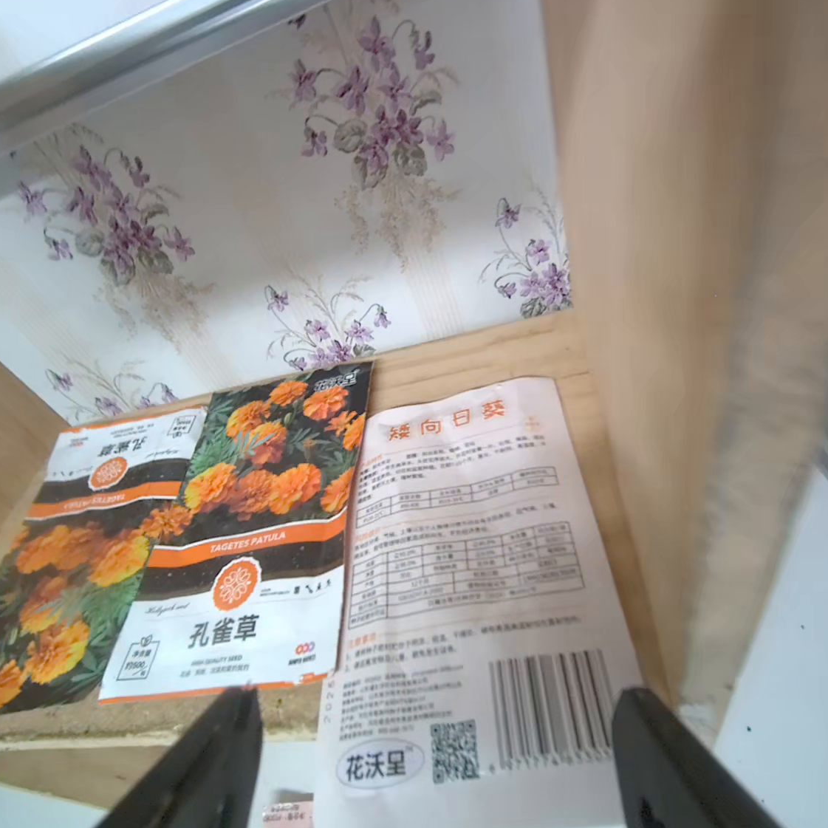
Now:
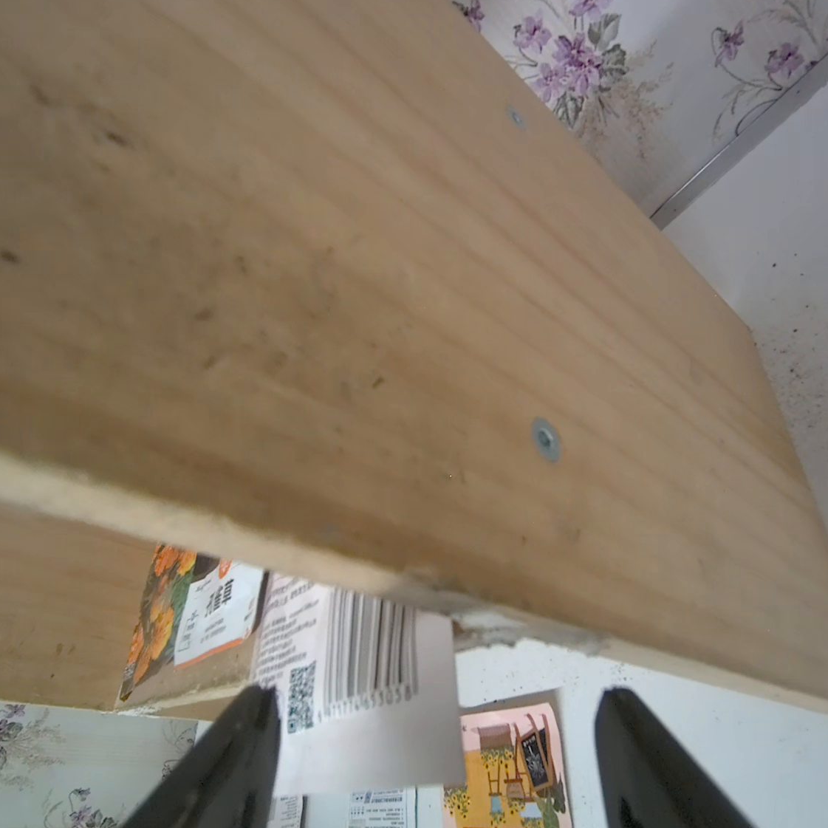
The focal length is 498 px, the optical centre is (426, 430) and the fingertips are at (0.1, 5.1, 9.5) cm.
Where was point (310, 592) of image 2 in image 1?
[448, 656]
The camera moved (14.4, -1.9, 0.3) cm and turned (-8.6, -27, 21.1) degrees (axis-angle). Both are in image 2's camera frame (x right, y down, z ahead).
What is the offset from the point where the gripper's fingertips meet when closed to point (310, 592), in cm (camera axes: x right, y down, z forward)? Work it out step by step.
Same point in image 1: (448, 656)
Lens distortion: small
Without the rotation = (448, 656) rotated by (8.6, 27, -21.1) degrees = (776, 531)
Parallax in x = 776 - 310 = 466 px
Pixels from centre = 776 - 426 = 350 px
Depth = (focal length * move right - pixels from centre * move ahead) / parallax = (498 * 14.4 - 350 * 0.3) / 466 = (7171.2 - 105) / 466 = 7066.2 / 466 = 15.2 cm
Right of the camera ~ -3.5 cm
Down from the camera ~ 4.6 cm
From the fingertips = (right, down, depth) - fingertips = (-3.5, 4.6, 15.2) - (0.1, 5.1, 9.5) = (-3.6, -0.5, 5.7) cm
Between the fingers? no
